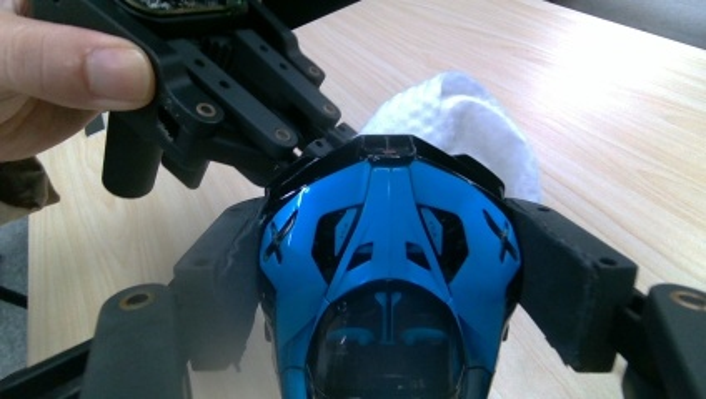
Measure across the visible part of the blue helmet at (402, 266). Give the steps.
Real size ≈ 5.6 cm
Opposite edges: (260, 266), (518, 266)
Size in pixels = 518 - 260 = 258 px
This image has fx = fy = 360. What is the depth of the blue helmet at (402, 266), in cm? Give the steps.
Distance from the camera = focal length * real size / size in pixels = 360 * 5.6 / 258 = 7.8 cm
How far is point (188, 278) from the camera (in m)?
0.063
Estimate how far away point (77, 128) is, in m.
0.154
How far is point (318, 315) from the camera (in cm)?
7.3
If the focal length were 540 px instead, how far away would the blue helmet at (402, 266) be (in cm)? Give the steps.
Distance from the camera = focal length * real size / size in pixels = 540 * 5.6 / 258 = 11.7 cm
